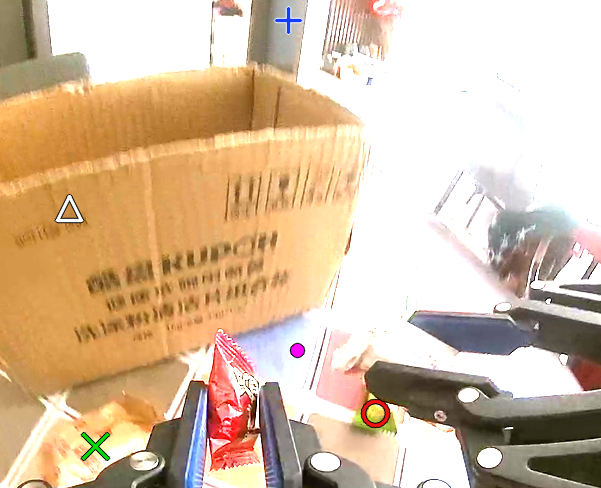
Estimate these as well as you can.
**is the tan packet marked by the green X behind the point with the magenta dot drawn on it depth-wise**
no

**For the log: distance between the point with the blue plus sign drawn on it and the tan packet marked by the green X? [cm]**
320.2

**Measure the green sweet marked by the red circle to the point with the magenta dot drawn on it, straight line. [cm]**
7.2

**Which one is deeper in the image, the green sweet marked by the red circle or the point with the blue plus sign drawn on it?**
point with the blue plus sign drawn on it

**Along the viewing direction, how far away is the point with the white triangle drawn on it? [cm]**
11.9

